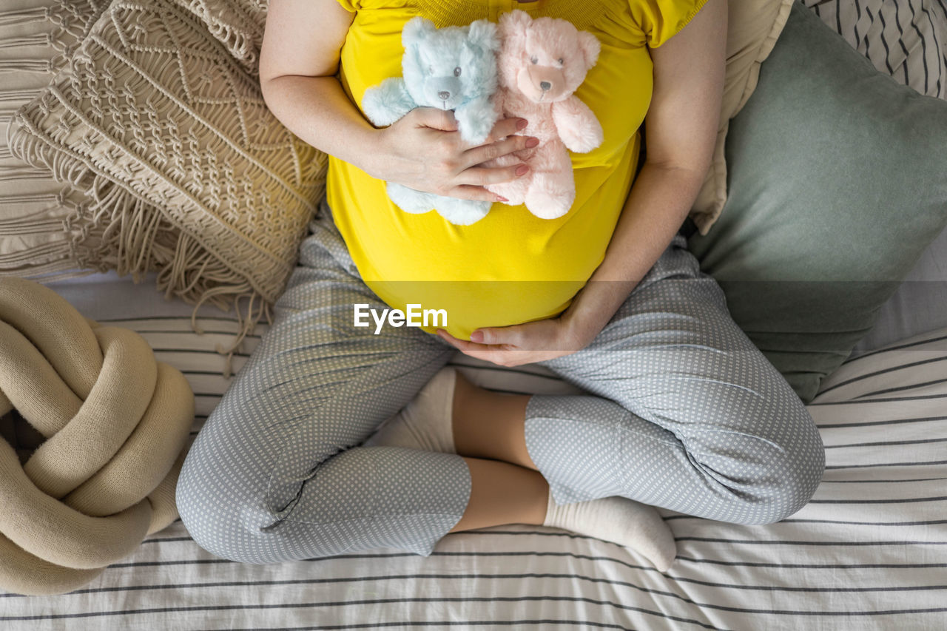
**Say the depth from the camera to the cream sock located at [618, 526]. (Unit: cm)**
111.9 cm

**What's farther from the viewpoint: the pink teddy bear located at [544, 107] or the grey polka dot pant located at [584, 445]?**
the grey polka dot pant

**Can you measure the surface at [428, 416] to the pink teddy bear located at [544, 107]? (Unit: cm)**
51.7 cm

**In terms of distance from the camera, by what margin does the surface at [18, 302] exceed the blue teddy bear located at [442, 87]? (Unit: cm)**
16.7 cm

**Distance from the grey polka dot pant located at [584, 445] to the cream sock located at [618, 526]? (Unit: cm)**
12.5 cm

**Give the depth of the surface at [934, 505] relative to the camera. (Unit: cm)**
109.4 cm

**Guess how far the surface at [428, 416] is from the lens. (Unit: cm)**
119.4 cm

